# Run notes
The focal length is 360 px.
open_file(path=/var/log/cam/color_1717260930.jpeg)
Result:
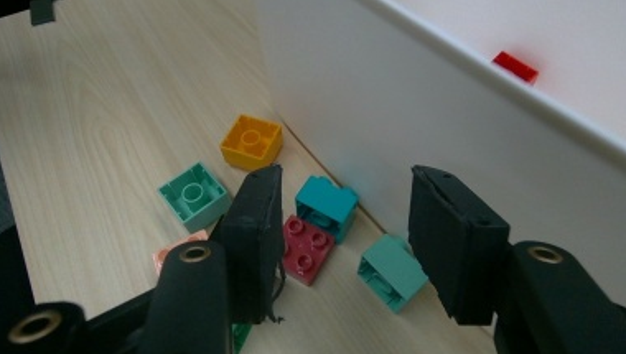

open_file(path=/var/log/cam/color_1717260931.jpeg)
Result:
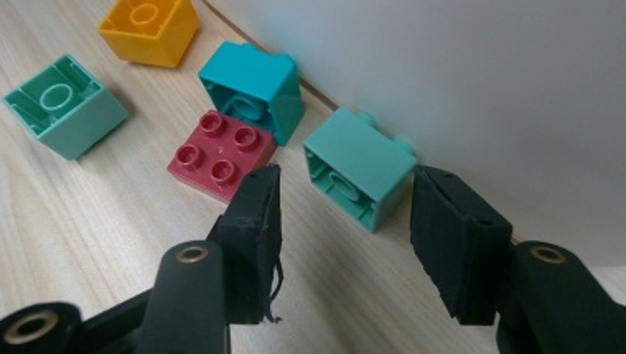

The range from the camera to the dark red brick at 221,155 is 14 cm.
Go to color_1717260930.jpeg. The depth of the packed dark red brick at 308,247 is 21 cm.
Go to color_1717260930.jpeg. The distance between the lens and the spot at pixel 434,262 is 8 cm.
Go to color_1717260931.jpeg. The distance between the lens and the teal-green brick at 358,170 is 11 cm.
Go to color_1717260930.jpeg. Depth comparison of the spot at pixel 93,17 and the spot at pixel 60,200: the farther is the spot at pixel 93,17.
